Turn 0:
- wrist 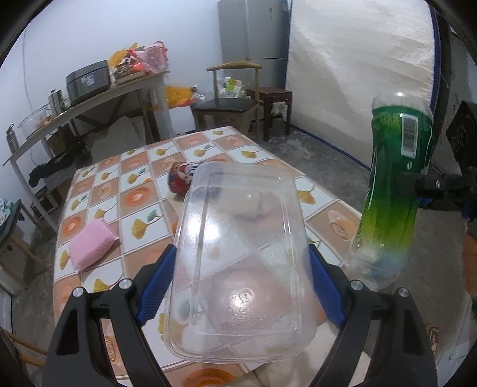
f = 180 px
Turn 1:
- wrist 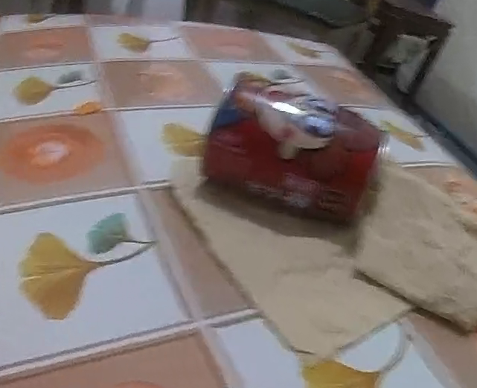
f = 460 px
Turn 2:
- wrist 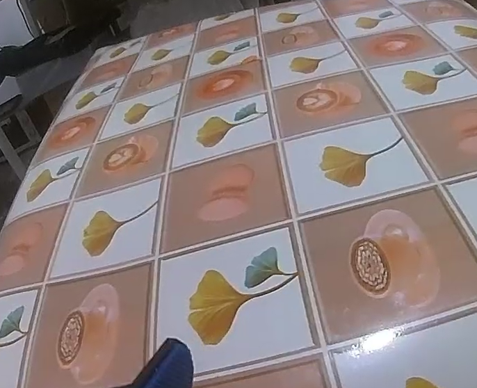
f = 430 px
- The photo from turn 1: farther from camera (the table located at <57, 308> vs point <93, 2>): Point <93, 2>
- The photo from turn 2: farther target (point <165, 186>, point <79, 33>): Point <79, 33>
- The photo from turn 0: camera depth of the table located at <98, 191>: 41.3 cm
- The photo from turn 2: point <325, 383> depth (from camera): 19.5 cm
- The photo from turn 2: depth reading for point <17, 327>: 29.5 cm
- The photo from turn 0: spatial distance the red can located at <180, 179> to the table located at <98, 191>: 30.5 cm
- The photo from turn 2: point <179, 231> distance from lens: 31.4 cm
